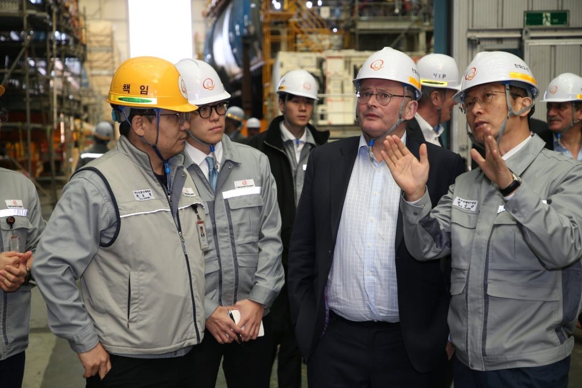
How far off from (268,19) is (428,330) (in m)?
15.8

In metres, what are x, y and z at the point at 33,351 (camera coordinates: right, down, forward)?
(-2.53, 1.54, 5.46)

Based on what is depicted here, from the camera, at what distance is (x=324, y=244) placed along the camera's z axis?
8.80ft

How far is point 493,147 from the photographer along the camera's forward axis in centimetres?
200

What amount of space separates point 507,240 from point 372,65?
1.11 meters

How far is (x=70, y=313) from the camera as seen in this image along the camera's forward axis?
2.21 metres

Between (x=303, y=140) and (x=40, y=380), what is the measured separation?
10.2 feet

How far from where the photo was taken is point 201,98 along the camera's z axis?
10.3 ft

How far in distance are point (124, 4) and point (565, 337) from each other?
146ft

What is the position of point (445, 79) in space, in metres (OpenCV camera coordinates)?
(1.21, -0.89, 4.34)

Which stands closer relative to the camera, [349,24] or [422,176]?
[422,176]

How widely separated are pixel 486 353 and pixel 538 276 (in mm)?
365

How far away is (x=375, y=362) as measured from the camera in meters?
2.55

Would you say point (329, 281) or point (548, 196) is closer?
point (548, 196)

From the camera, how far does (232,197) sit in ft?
9.91

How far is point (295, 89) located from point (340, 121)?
6.11 metres

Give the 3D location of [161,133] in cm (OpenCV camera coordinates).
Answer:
(-58, -27, 250)

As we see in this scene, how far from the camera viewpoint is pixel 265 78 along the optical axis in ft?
56.7

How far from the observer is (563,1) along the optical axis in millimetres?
6863

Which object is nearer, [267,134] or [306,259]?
[306,259]

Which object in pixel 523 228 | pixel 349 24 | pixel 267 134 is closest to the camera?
pixel 523 228

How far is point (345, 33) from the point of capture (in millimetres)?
16016

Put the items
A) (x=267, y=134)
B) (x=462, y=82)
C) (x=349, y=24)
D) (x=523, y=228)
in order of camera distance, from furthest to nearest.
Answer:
1. (x=349, y=24)
2. (x=267, y=134)
3. (x=462, y=82)
4. (x=523, y=228)
